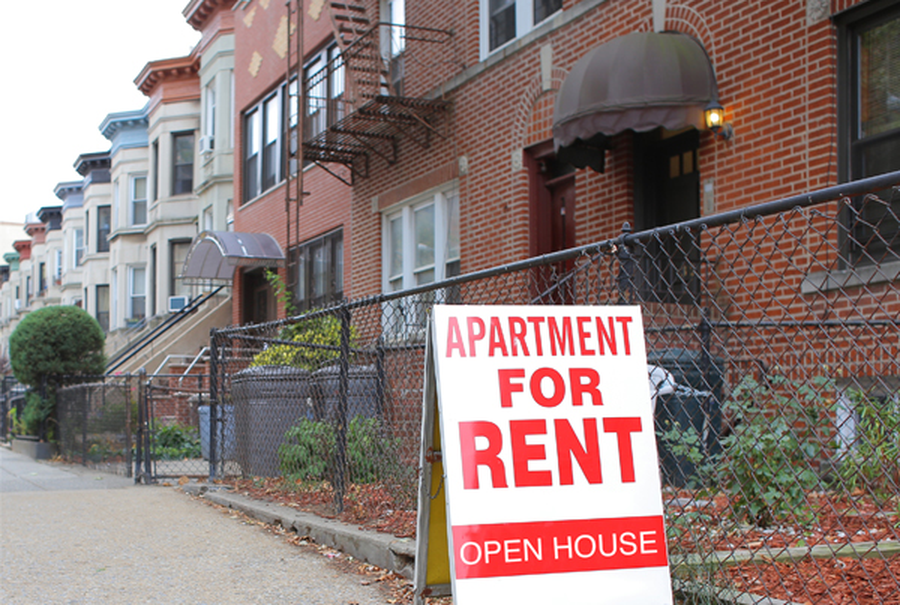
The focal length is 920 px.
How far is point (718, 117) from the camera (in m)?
8.594
